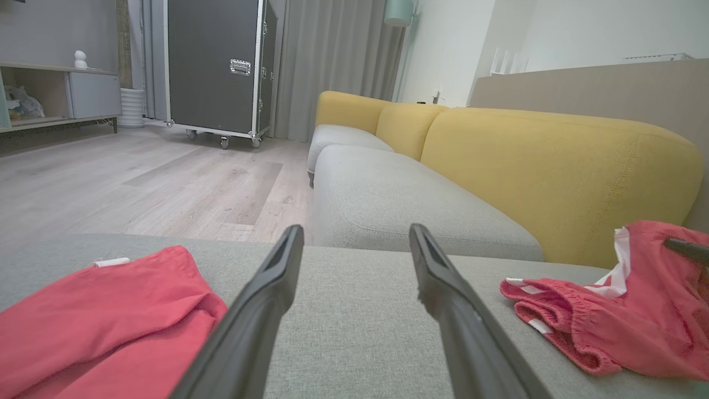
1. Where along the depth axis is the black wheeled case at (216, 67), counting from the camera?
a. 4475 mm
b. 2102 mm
b
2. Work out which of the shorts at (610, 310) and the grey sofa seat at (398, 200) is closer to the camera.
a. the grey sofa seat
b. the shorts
b
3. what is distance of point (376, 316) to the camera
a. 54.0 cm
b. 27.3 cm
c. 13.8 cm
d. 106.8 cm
b
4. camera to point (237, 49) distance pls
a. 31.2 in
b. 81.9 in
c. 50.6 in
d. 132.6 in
b
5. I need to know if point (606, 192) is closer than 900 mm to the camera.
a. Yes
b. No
a
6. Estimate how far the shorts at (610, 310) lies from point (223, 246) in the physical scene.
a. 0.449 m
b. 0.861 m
a
